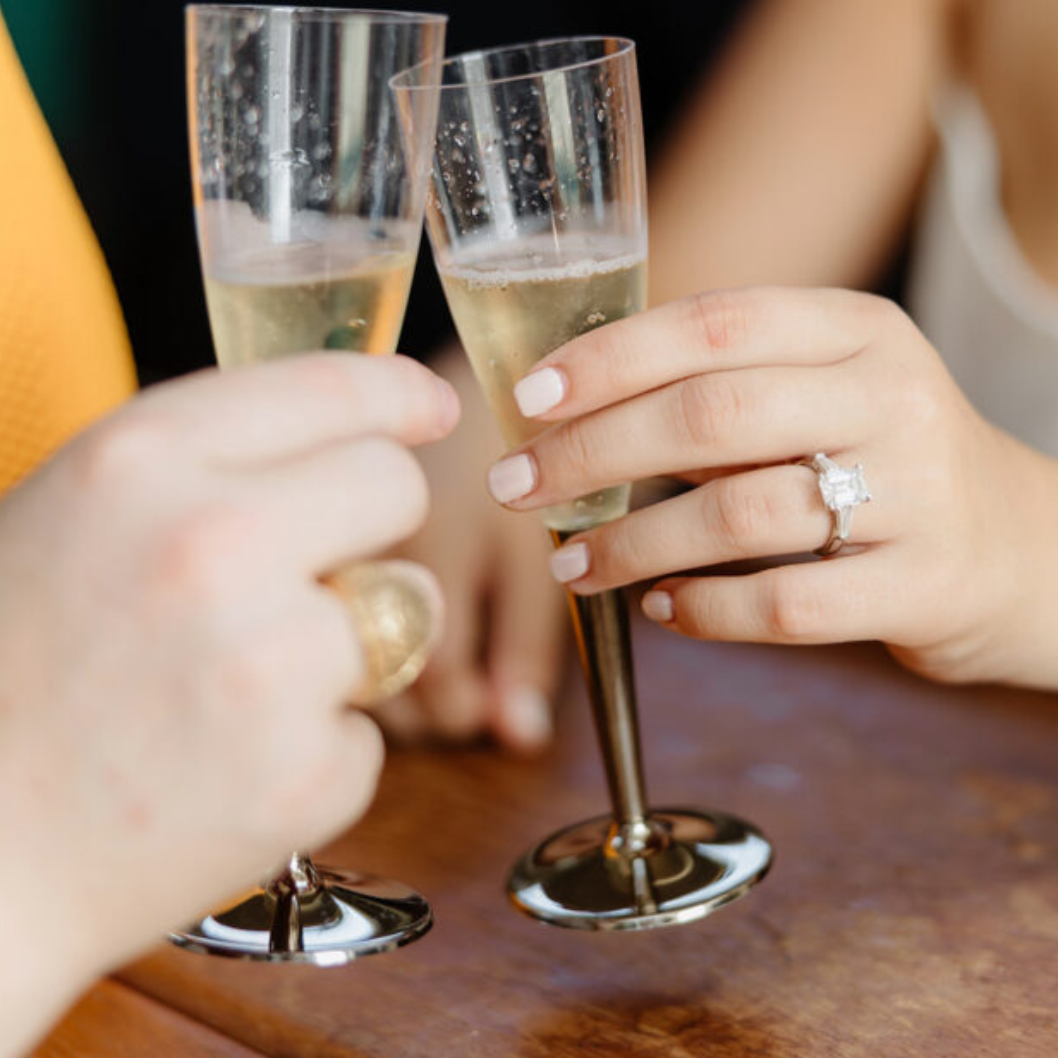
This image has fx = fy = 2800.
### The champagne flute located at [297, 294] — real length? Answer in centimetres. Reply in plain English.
In real life, the champagne flute located at [297, 294] is about 18.5 centimeters long.

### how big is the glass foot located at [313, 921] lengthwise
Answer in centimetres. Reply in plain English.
The estimate for the length of the glass foot located at [313, 921] is 5.2 centimeters.

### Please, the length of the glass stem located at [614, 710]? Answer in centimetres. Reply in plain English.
The estimated length of the glass stem located at [614, 710] is 6.9 centimeters.

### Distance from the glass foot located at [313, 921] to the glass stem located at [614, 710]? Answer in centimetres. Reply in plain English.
Straight-line distance, the glass stem located at [614, 710] to the glass foot located at [313, 921]: 7.7 centimeters.

